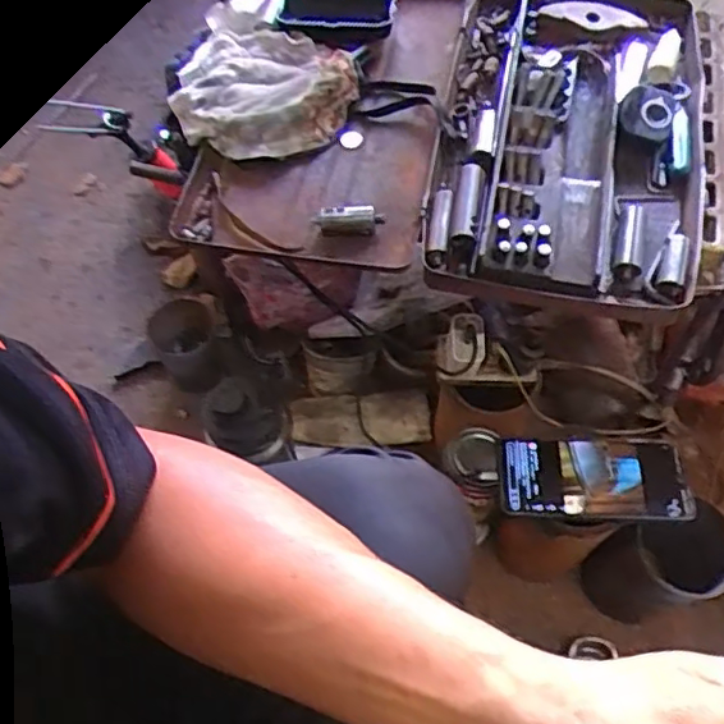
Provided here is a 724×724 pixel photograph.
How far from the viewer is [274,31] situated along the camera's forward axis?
0.735 meters

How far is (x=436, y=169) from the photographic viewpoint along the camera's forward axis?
634 mm

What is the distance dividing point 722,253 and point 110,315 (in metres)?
0.758

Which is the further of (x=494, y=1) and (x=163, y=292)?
(x=163, y=292)

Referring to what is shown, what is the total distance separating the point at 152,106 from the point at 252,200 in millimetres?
650

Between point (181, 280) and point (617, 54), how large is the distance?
2.079 ft

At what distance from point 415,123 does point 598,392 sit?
0.353 metres

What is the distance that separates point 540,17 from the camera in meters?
0.706

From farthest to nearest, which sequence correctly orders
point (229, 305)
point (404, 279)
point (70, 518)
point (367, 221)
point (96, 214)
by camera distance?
point (96, 214), point (229, 305), point (404, 279), point (367, 221), point (70, 518)

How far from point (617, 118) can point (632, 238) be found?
10.6cm

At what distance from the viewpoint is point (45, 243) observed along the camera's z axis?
1.082 m

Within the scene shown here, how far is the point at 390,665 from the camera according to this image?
29.0 centimetres

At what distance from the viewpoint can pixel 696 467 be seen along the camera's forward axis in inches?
33.65

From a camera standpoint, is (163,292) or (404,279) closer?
(404,279)

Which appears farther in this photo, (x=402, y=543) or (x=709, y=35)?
(x=709, y=35)

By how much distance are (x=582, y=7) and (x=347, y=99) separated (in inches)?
9.46

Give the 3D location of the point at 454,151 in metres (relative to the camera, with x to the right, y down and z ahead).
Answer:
(0.080, -0.182, 0.643)

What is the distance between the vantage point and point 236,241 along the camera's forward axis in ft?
2.031

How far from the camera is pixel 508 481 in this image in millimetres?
664

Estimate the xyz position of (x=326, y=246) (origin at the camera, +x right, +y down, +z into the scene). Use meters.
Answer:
(-0.029, -0.096, 0.615)

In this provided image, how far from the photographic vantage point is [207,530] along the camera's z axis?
0.338m

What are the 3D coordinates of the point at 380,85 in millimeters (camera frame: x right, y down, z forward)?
(17, -260, 700)

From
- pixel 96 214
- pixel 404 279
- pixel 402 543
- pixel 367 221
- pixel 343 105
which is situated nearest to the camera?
pixel 402 543
